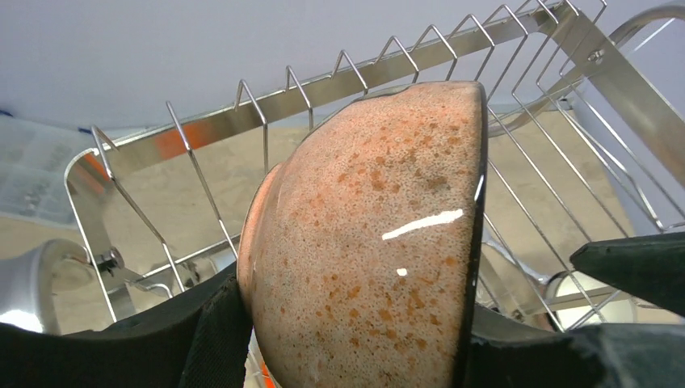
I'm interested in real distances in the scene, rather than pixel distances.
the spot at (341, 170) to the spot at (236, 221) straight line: 47.6 centimeters.
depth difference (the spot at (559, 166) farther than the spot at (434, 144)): 61.8 centimeters.
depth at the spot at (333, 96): 20.4 centimeters.
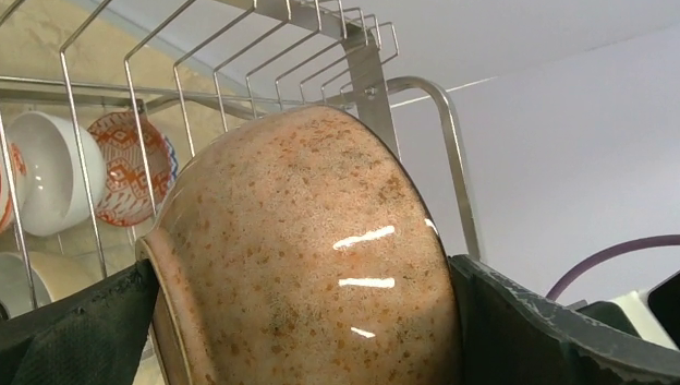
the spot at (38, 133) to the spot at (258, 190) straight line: 37.5 centimeters.
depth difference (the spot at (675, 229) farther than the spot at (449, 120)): 29.1 centimeters.
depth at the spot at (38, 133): 40.1 centimeters.
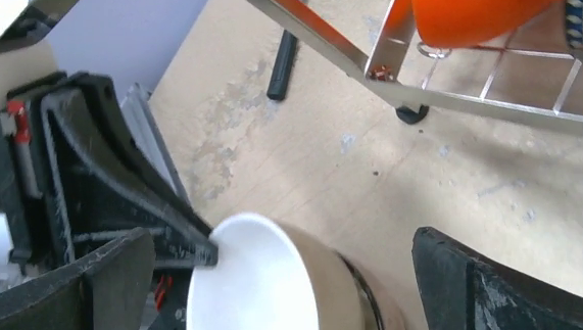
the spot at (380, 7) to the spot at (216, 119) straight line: 21.8 centimeters.
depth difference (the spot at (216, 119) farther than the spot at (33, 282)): 41.0 centimeters.
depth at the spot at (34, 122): 20.2 centimeters.
